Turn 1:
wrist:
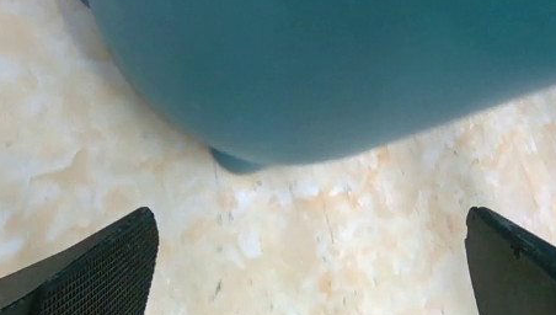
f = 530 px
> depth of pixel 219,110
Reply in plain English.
Pixel 219,110 has a depth from the camera of 0.221 m.
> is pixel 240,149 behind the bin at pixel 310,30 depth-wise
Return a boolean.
True
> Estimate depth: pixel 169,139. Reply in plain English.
The range from the camera to pixel 169,139 is 0.283 m.
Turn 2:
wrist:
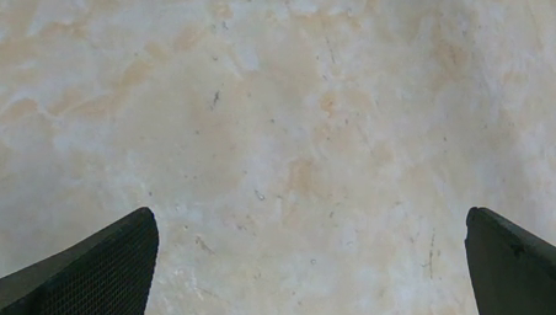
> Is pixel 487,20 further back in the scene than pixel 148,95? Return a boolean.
True
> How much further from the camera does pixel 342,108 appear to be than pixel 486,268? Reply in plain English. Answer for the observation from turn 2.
Relative to the camera, pixel 342,108 is deeper than pixel 486,268 by 0.181 m.
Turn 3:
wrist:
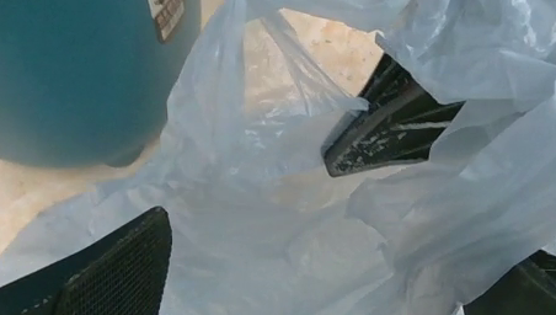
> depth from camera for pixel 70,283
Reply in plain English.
Pixel 70,283 lies at roughly 0.094 m from the camera.
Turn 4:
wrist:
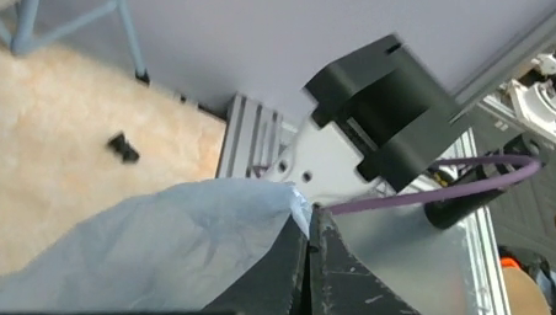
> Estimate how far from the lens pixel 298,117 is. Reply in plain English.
The z-distance from the camera to pixel 298,117 is 0.927 m.
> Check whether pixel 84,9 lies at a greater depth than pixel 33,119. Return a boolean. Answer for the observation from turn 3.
False
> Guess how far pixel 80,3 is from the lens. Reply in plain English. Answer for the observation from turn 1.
Pixel 80,3 has a depth from the camera of 0.277 m.
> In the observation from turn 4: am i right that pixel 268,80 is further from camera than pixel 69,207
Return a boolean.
True
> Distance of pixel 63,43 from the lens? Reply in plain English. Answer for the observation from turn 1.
Pixel 63,43 lies at roughly 0.265 m from the camera.
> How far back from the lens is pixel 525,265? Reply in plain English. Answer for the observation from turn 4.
The distance between the lens and pixel 525,265 is 1.825 m.
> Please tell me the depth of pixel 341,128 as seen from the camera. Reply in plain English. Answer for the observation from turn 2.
The z-distance from the camera to pixel 341,128 is 0.306 m.
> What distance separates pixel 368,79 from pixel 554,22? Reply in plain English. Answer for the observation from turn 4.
The Euclidean distance from pixel 368,79 to pixel 554,22 measures 0.503 m.
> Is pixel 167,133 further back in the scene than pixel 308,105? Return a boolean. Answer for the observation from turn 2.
False
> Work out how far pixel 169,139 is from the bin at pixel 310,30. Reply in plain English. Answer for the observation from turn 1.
The real-world distance between pixel 169,139 and the bin at pixel 310,30 is approximately 0.133 m.
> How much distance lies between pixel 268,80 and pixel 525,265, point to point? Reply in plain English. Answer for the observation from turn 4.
Going straight from pixel 268,80 to pixel 525,265 covers 1.406 m.
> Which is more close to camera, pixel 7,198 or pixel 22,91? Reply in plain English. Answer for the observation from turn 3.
Measured from the camera, the closer of pixel 7,198 and pixel 22,91 is pixel 22,91.
